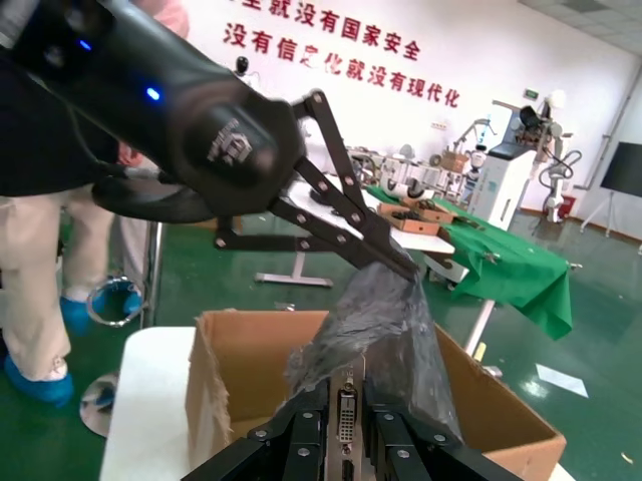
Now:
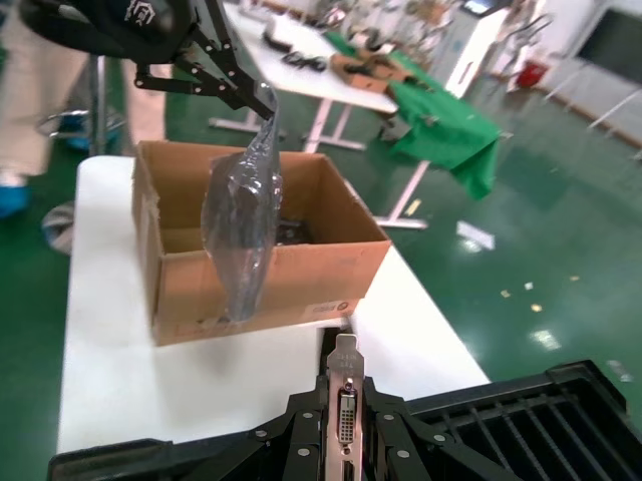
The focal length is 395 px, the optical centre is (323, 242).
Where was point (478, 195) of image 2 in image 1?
[558, 334]
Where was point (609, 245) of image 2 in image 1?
out of view
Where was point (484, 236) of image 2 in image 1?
[571, 381]
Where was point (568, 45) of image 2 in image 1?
[589, 177]
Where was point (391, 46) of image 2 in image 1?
[432, 192]
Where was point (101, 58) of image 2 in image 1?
[160, 225]
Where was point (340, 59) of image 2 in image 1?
[387, 207]
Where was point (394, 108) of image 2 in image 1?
[452, 248]
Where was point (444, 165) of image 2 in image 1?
[513, 304]
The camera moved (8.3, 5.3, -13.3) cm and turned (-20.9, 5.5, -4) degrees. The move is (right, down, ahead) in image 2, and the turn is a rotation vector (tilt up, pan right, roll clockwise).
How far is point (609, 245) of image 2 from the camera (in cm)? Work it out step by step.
In image 1: out of view, so can't triangulate
Estimated depth ≈ 340.3 cm
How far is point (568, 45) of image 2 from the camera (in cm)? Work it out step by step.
In image 1: (589, 177)
Lens distortion: small
Without the rotation = (589, 177) rotated by (20.9, -5.5, 4) degrees = (575, 42)
Shift in x = 575 − 568 = 7 px, too small to triangulate
Estimated depth ≈ 709.9 cm
